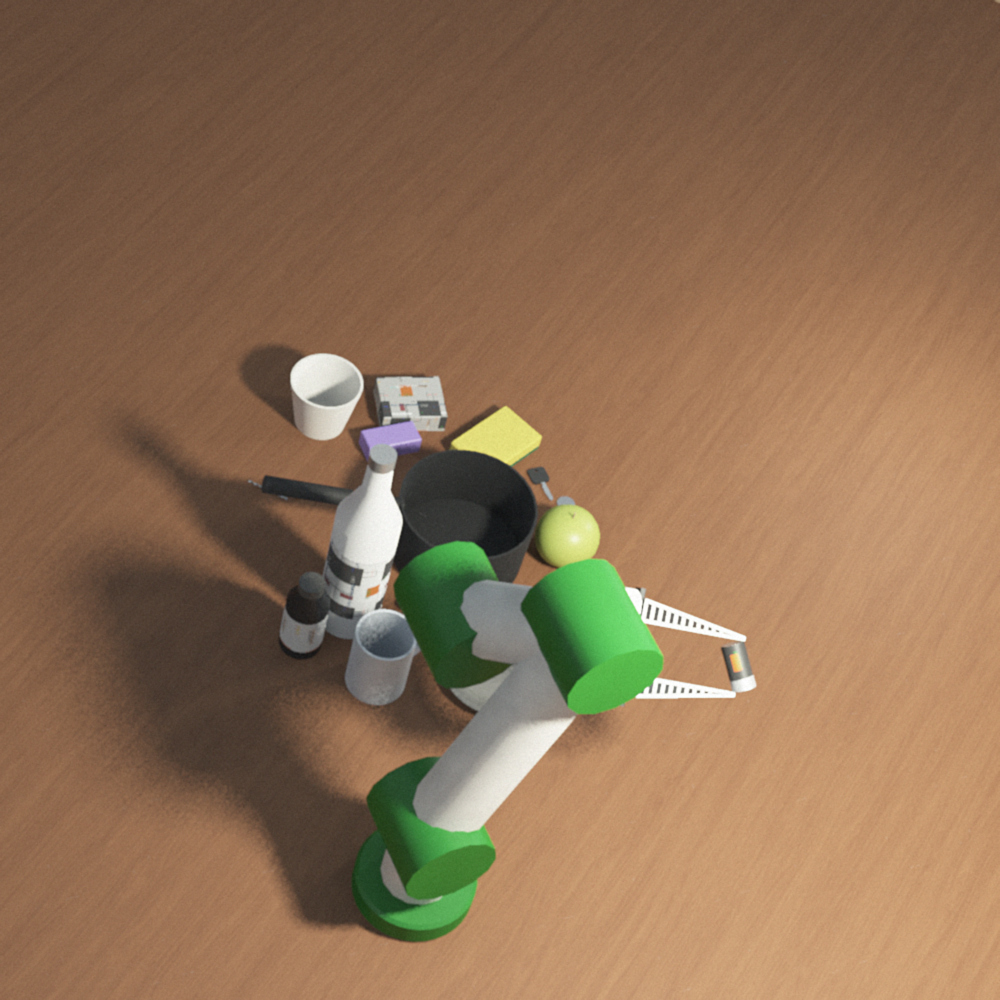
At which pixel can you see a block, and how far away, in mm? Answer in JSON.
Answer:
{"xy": [392, 436], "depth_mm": 2881}

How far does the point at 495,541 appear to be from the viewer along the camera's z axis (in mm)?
2833

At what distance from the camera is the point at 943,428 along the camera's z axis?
3.107 meters

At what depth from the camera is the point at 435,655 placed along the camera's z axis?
90.49 inches

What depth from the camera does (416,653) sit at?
2.680m

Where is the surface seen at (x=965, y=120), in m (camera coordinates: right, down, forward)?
(0.725, -0.591, 3.534)

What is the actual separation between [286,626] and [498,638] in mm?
453

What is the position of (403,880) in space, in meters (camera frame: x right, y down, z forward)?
(-0.101, 0.397, 2.366)

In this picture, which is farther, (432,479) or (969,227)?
(969,227)

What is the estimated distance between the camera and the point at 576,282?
10.341 ft

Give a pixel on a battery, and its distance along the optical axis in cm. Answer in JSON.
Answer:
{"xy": [738, 666], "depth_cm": 240.0}

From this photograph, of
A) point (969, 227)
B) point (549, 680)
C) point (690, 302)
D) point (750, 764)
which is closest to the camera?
point (549, 680)

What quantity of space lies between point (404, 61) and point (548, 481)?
805mm

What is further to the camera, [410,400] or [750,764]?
[410,400]

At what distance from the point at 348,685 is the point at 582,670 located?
56.2 centimetres

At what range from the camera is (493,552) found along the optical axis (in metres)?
2.822

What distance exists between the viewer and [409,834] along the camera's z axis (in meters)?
2.362

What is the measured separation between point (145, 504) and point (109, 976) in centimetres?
63.2

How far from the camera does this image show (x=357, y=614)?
2667 mm
